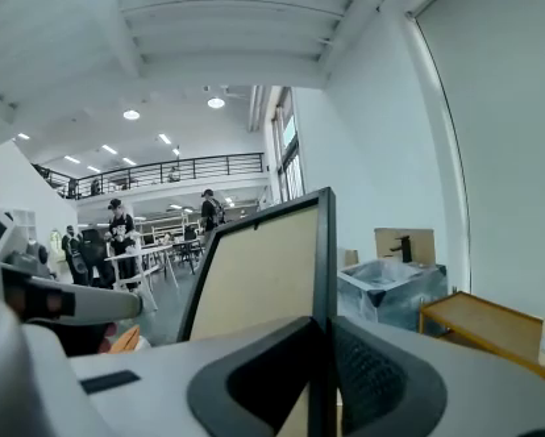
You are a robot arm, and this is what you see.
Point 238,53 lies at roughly 171 centimetres from the camera.
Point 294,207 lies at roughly 16 centimetres from the camera.
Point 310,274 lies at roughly 13 centimetres from the camera.
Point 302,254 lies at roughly 14 centimetres from the camera.
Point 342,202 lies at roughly 199 centimetres from the camera.
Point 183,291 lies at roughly 312 centimetres from the camera.
